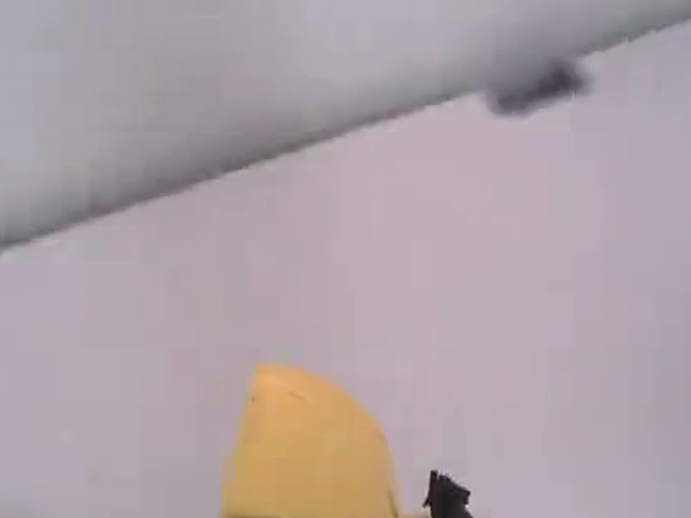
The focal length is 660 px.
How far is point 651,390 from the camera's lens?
0.322 meters

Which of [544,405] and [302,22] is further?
[302,22]

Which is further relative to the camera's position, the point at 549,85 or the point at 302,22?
the point at 549,85

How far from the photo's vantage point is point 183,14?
36.1 cm

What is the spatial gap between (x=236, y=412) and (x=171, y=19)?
0.211m

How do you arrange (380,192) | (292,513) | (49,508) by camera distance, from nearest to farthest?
(292,513) → (49,508) → (380,192)

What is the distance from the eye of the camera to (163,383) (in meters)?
0.348

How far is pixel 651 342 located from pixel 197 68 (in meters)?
0.291

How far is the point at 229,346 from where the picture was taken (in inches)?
14.08

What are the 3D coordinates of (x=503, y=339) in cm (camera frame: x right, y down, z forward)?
(8.3, 4.2, 34.5)

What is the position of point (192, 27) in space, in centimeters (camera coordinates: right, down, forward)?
(-8.4, -12.6, 36.8)

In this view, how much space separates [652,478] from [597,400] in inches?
1.70

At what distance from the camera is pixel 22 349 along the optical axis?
36.8 cm

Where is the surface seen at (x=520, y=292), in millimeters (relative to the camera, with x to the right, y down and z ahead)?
(95, 18, 360)

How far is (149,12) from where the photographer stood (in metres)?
0.353

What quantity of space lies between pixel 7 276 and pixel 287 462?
15.08 inches

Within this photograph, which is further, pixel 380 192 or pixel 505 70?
pixel 505 70

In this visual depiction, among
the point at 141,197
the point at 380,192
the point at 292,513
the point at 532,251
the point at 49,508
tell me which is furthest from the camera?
the point at 141,197

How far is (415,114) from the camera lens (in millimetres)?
444

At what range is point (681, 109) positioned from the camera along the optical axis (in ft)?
1.390

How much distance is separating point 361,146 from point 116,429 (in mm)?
227

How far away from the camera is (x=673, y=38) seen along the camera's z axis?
0.461m

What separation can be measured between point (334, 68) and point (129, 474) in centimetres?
26.7
